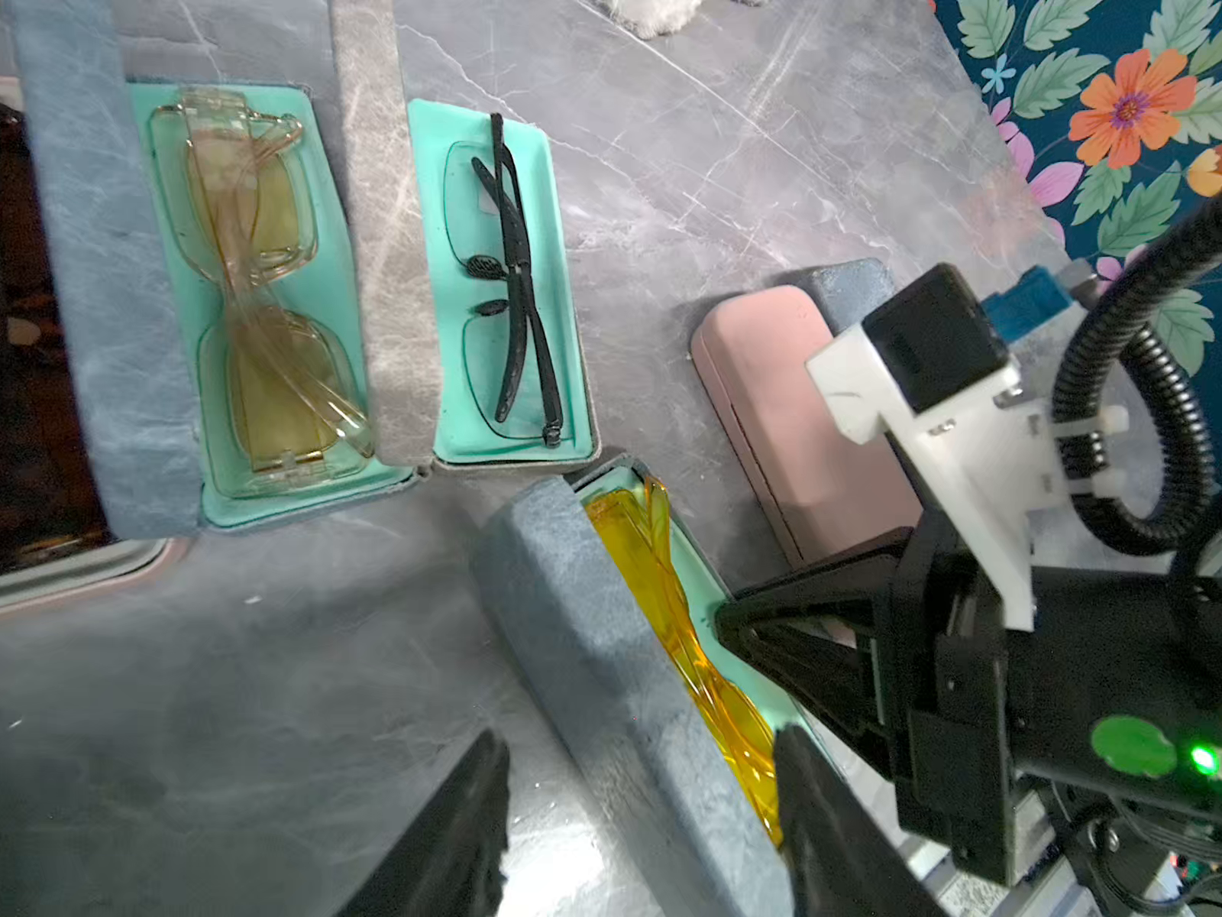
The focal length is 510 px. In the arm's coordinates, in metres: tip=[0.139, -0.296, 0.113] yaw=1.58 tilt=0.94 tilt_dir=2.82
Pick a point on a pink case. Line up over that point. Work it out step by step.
Pink case: at (835, 491)
Spot straight below the gripper: (535, 723)
Offset right in the image ≈ 0.124 m
Offset up in the image ≈ 0.088 m
Image right, in the arm's axes = (cos(yaw), sin(yaw)) = (cos(1.58), sin(1.58)) = (-0.009, 1.000)
Image up, in the arm's axes = (-sin(yaw), cos(yaw)) = (-1.000, -0.009)
Move = offset right * image right + offset up * image up = 0.124 * (-0.009, 1.000) + 0.088 * (-1.000, -0.009) = (-0.089, 0.123) m
Goal = tip + move = (0.139, -0.296) + (-0.089, 0.123) = (0.050, -0.173) m
Length of the move = sqrt((-0.089)^2 + 0.123^2) = 0.152 m
Already lined up (within 0.02 m)? 0.152 >= 0.02, so no
